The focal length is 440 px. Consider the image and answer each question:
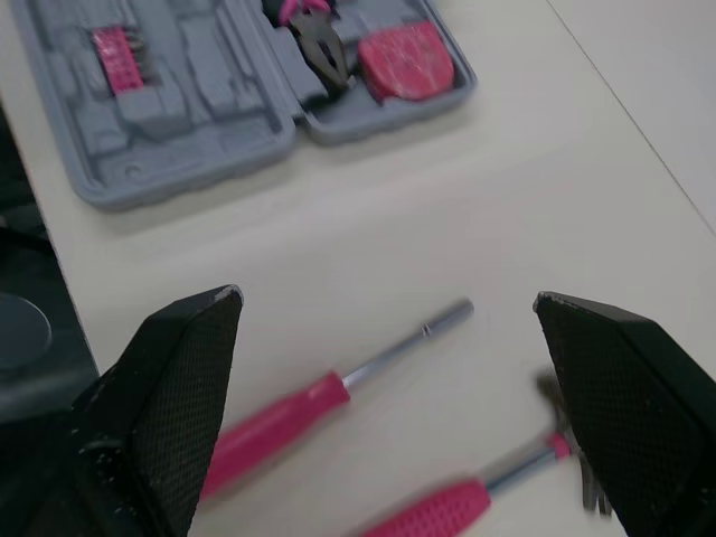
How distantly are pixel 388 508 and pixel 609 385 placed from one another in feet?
0.578

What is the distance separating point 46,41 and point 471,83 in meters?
0.258

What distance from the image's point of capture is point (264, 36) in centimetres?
27.3

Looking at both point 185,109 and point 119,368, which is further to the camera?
point 185,109

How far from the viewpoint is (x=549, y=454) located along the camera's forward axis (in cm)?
23.4

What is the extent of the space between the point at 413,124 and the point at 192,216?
15.2 centimetres

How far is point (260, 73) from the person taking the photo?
0.266m

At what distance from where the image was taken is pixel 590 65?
34.7 cm

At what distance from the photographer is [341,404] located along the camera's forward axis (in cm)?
22.6

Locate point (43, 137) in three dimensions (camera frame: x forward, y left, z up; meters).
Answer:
(0.236, 0.170, 0.074)

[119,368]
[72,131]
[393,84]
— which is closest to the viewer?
[119,368]

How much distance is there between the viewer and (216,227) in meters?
0.240

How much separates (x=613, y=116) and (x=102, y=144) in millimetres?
354

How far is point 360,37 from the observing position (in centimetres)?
28.0

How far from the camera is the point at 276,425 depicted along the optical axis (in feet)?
0.655

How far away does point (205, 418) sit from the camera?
0.078 metres

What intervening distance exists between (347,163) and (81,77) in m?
0.157

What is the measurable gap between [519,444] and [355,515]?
0.097 m

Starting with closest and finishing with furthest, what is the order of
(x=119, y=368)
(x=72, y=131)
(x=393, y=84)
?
1. (x=119, y=368)
2. (x=72, y=131)
3. (x=393, y=84)

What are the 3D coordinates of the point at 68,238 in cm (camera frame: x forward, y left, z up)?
(22.3, 14.8, 1.8)

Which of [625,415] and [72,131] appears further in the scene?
[72,131]

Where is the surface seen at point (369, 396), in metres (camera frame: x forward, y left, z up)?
(0.230, -0.007, -0.065)

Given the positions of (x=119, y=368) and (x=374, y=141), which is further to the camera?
(x=374, y=141)
